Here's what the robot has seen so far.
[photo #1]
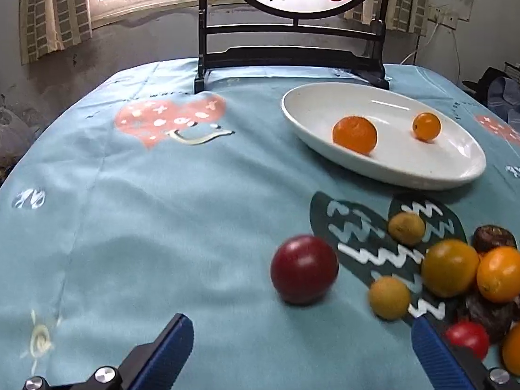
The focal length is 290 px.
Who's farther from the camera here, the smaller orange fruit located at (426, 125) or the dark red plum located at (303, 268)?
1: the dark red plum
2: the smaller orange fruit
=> 2
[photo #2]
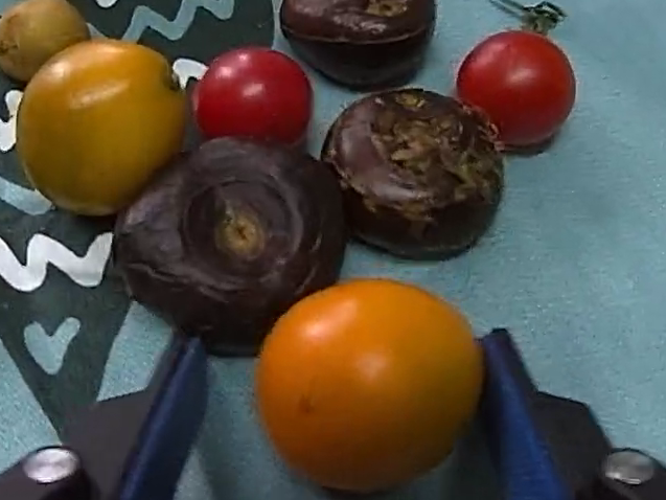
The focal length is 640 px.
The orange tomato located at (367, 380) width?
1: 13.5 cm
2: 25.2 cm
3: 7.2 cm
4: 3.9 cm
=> 4
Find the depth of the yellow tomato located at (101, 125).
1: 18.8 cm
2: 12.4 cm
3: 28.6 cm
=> 2
